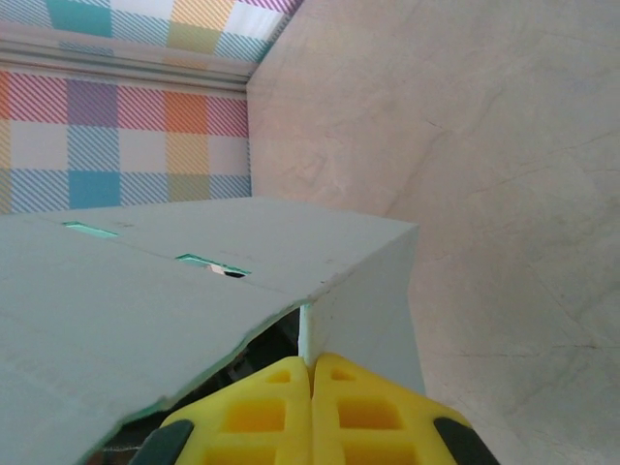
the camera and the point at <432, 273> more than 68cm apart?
nope
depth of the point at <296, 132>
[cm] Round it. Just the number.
58
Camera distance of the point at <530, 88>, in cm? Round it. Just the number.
25
